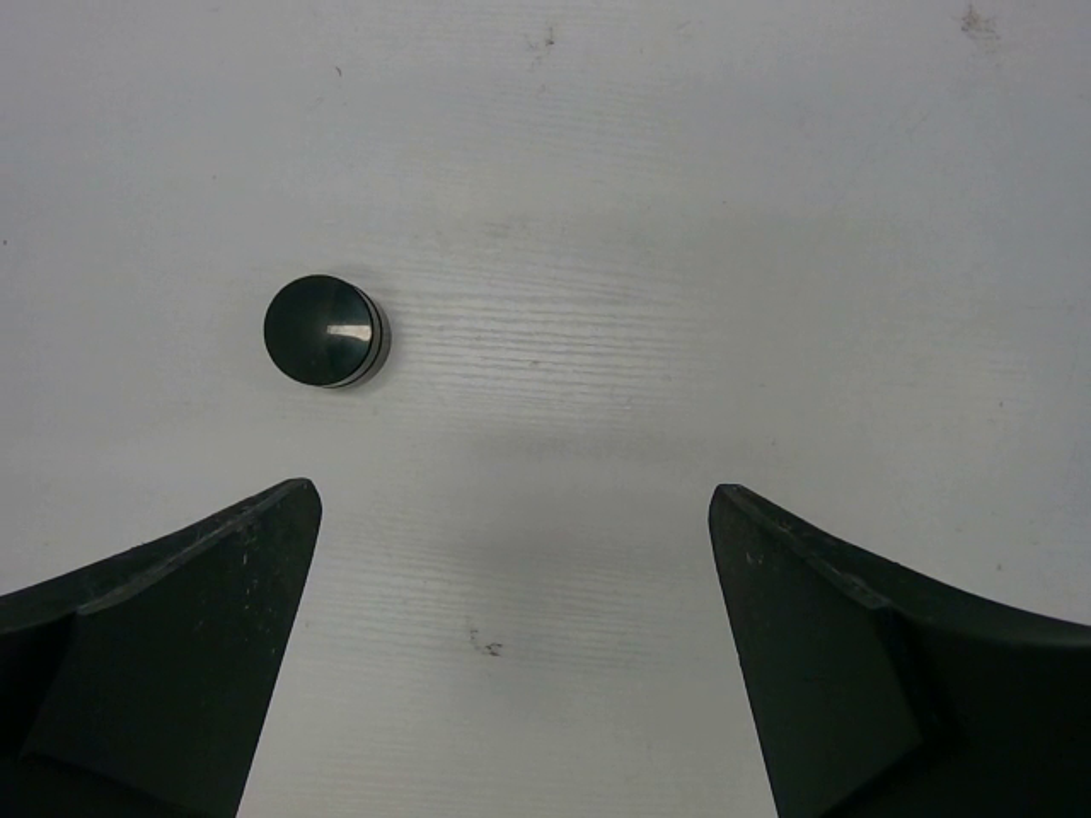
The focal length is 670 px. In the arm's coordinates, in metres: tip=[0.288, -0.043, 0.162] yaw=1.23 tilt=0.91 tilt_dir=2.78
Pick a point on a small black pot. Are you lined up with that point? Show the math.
Small black pot: at (324, 329)
Where the gripper would land if lowered straight down: (517, 465)
Gap right in the image: about -0.078 m
Gap up in the image: about 0.055 m
Image right, in the arm's axes = (cos(yaw), sin(yaw)) = (cos(1.23), sin(1.23)) = (0.334, 0.942)
Image up, in the arm's axes = (-sin(yaw), cos(yaw)) = (-0.942, 0.334)
Move = gap right * image right + gap up * image up = -0.078 * (0.334, 0.942) + 0.055 * (-0.942, 0.334) = (-0.078, -0.055) m
Goal = tip + move = (0.288, -0.043) + (-0.078, -0.055) = (0.210, -0.098) m
Length of the move = sqrt((-0.078)^2 + (-0.055)^2) = 0.095 m
Lined up (within 0.02 m)? 0.095 >= 0.02, so no
